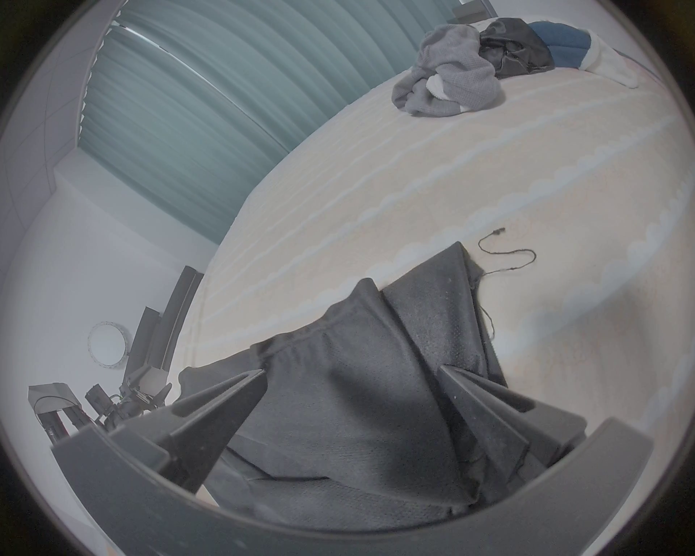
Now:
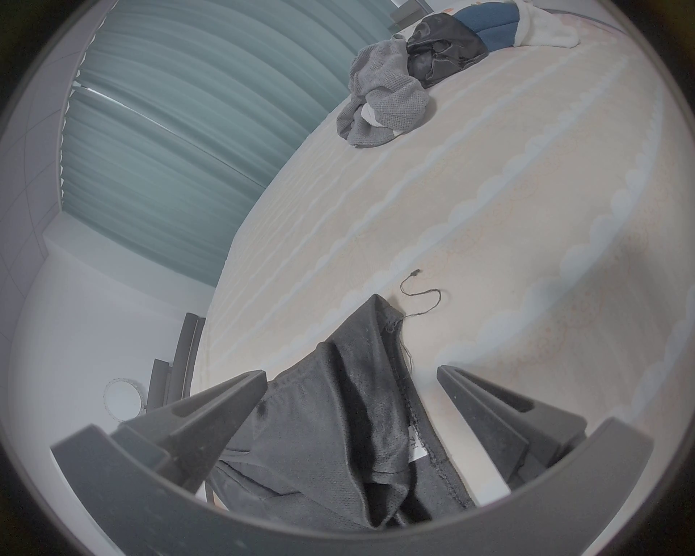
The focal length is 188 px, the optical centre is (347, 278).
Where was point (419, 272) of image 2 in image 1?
[503, 231]
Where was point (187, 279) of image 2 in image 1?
[192, 232]
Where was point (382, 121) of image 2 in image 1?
[452, 94]
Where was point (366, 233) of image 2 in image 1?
[431, 190]
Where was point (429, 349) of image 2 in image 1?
[512, 313]
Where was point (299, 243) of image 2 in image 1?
[337, 196]
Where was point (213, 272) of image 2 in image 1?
[218, 229]
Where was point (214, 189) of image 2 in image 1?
[237, 144]
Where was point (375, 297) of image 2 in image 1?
[459, 244]
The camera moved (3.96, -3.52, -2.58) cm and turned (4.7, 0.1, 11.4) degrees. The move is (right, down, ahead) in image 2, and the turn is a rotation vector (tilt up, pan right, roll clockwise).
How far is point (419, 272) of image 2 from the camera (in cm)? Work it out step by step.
Same point in image 1: (503, 231)
Lens distortion: too large to triangulate
Depth by eye ~ 12.6 cm
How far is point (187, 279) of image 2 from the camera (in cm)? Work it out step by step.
Same point in image 1: (192, 232)
Lens distortion: too large to triangulate
Depth by eye ~ 195.2 cm
